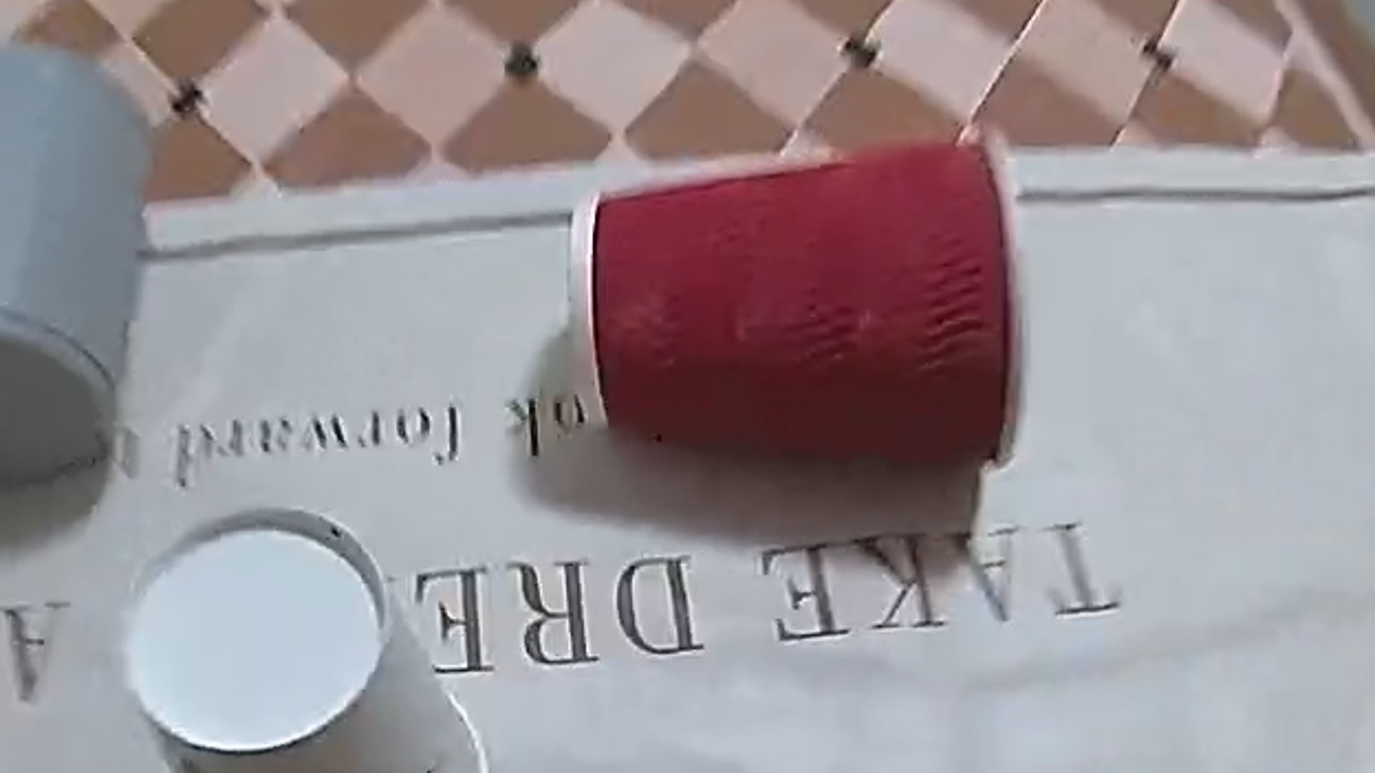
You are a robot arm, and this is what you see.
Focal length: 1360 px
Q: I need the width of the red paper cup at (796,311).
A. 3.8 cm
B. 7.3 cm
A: B
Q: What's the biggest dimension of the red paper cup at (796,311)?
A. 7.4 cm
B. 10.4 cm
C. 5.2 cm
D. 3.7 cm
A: B
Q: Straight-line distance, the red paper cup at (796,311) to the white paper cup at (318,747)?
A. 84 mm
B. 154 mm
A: B
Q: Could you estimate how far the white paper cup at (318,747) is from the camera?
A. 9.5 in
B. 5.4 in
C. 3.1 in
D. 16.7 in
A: A
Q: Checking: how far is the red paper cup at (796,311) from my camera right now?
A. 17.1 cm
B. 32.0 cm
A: B
